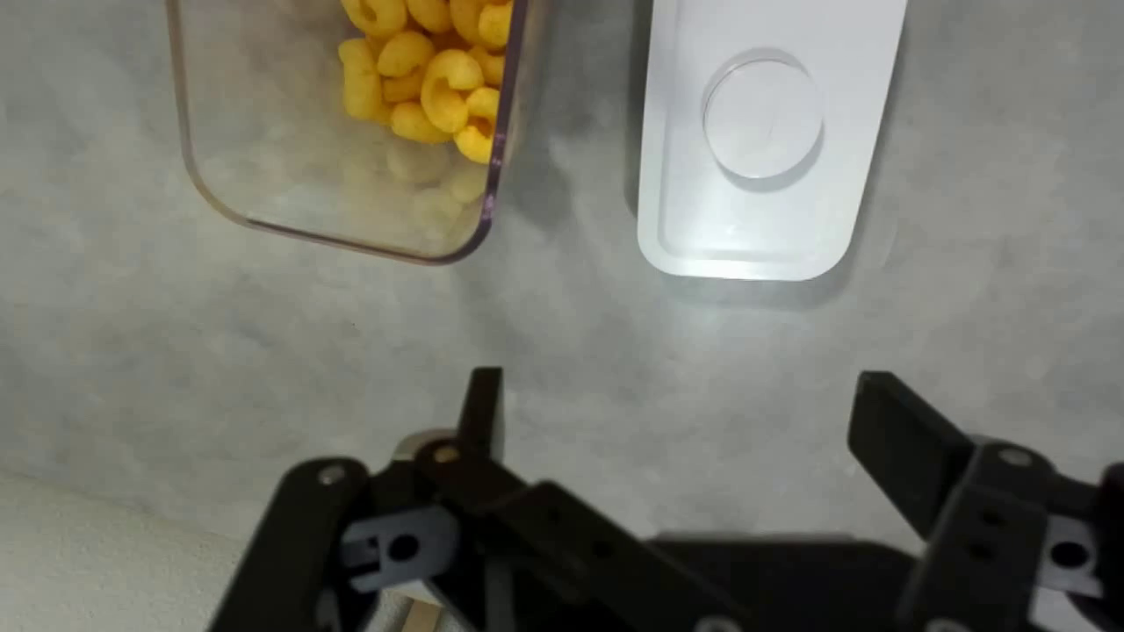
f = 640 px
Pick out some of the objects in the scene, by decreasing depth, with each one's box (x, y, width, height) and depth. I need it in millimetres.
yellow puffed snack: [386, 140, 64, 43]; 349 mm
white plastic lid: [703, 59, 120, 120]; 326 mm
yellow puffed snack: [391, 101, 60, 43]; 311 mm
yellow puffed snack: [382, 67, 44, 37]; 308 mm
yellow puffed snack: [337, 39, 46, 81]; 307 mm
yellow puffed snack: [454, 87, 46, 77]; 301 mm
yellow puffed snack: [378, 31, 58, 46]; 297 mm
yellow puffed snack: [421, 49, 63, 84]; 293 mm
yellow puffed snack: [468, 46, 37, 41]; 292 mm

